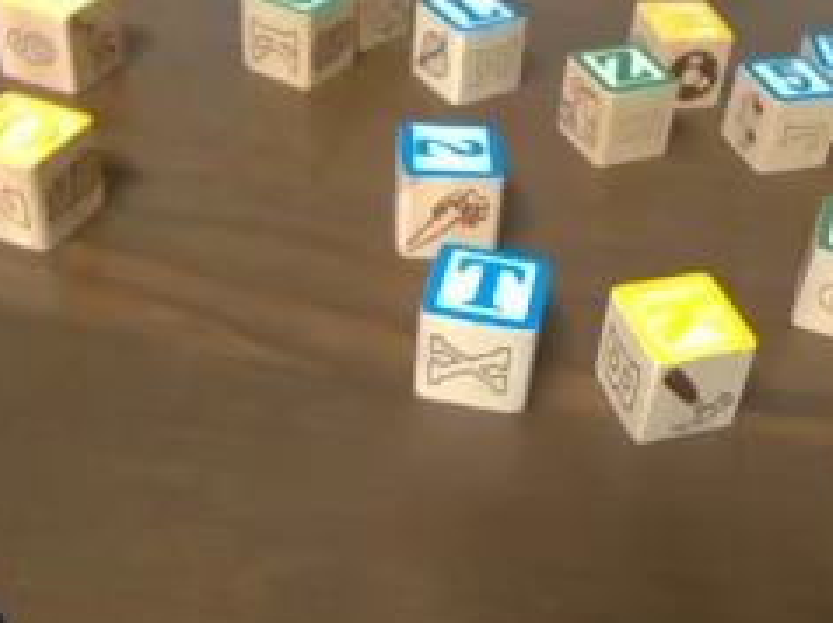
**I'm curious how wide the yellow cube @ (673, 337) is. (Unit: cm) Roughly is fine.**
Around 4 cm, I'd say.

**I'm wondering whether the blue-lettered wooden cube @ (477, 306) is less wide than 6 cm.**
Yes.

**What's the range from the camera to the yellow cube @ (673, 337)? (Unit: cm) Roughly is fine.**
Looks like 28 cm.

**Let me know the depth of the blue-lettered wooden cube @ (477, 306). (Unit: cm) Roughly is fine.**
About 28 cm.

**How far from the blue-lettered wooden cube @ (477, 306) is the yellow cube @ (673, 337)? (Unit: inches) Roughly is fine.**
Straight line: 2 in.

